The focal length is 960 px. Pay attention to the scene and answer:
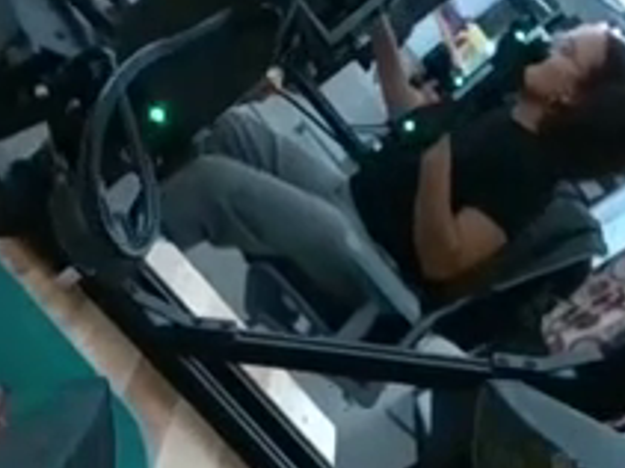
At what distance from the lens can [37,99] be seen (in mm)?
434

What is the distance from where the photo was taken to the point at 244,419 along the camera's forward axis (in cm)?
75.3

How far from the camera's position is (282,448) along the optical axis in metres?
0.79

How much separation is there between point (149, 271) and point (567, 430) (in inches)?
27.08

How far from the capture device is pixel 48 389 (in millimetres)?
488

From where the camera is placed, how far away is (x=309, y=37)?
1.493 feet

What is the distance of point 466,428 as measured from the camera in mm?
748

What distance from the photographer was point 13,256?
2.110 ft

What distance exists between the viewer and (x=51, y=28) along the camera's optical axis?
17.50 inches

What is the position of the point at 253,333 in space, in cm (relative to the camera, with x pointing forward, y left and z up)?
(72.5, 4.6, -7.5)

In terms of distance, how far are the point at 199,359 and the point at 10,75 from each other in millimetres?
366

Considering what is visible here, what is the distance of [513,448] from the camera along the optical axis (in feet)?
0.32

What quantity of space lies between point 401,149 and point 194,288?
49.13 inches

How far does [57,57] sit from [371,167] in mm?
1611

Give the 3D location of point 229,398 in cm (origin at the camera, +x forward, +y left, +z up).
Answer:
(74.9, 6.6, -13.0)

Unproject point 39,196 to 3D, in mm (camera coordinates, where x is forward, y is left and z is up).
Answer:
(677, 197, 26)
